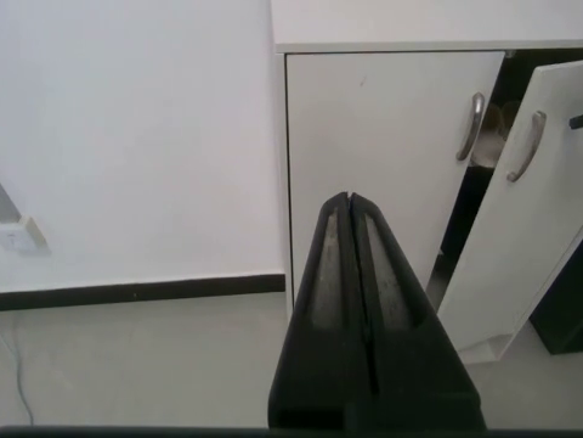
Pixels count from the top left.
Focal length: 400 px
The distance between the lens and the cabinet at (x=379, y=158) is 18.2 inches.
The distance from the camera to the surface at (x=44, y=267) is 36.0 inches.
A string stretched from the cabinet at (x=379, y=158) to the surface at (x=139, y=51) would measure 16.1 inches.
